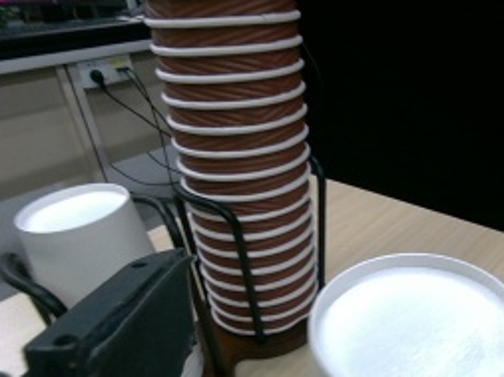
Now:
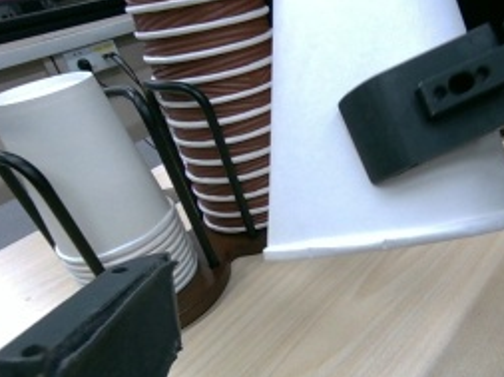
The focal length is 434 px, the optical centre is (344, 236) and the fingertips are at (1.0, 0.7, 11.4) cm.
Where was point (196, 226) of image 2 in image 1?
[203, 318]
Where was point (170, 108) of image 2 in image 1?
[197, 217]
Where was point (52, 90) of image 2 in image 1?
[89, 220]
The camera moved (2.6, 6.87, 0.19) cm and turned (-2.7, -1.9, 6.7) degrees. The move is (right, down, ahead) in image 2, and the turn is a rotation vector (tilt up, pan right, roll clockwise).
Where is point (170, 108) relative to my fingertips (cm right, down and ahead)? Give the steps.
In image 1: (197, 217)
Lens distortion: small
Corrected for the turn = (197, 217) rotated by (2.7, 1.9, -6.7) degrees = (210, 213)
Parallax in y = 213 − 108 = 105 px
Pixels from centre = 213 − 236 = -23 px
Depth = (focal length × move down − pixels from centre × move ahead) ÷ parallax = (434 × 6.87 − (-23) × 0.19) ÷ 105 = (2981.58 − (-4.37)) ÷ 105 = 2985.95 ÷ 105 = 28.4 cm
Right of the camera = (x − centre x) × depth ÷ focal length = (170 − 344) × 28.4 ÷ 434 = -11.4 cm
Down from the camera = (y − centre y) × depth ÷ focal length = (108 − 236) × 28.4 ÷ 434 = -8.4 cm
Offset = (right, down, depth) − fingertips = (-11.4, -8.4, 28.4) − (1.0, 0.7, 11.4) = (-12.4, -9.1, 17.0) cm
Would the fingertips close on that exact spot? no
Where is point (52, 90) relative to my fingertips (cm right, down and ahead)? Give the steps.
In image 1: (89, 220)
Lens distortion: small
Corrected for the turn = (89, 220) rotated by (2.7, 1.9, -6.7) degrees = (106, 229)
Parallax in y = 229 − 90 = 139 px
Pixels from centre = 229 − 236 = -7 px
Depth = (focal length × move down − pixels from centre × move ahead) ÷ parallax = (434 × 6.87 − (-7) × 0.19) ÷ 139 = (2981.58 − (-1.33)) ÷ 139 = 2982.91 ÷ 139 = 21.5 cm
Right of the camera ≈ -14.7 cm
Down from the camera ≈ -7.3 cm
Offset = (right, down, depth) − fingertips = (-14.7, -7.3, 21.5) − (1.0, 0.7, 11.4) = (-15.7, -8.0, 10.1) cm
Would the fingertips close on that exact spot? no
